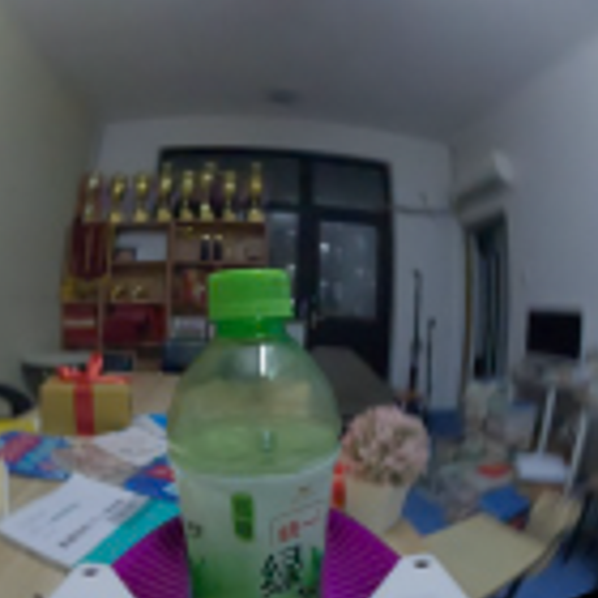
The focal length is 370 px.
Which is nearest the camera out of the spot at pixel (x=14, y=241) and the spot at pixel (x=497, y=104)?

the spot at pixel (x=14, y=241)

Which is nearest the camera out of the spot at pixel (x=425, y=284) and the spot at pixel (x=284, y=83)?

the spot at pixel (x=284, y=83)

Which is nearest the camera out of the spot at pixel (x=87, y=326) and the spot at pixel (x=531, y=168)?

the spot at pixel (x=531, y=168)

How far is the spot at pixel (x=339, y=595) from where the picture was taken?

about 0.07 m

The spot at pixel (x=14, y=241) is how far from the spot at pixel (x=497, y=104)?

about 3.97 m

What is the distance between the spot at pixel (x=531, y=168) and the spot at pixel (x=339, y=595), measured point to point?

about 3.14 m

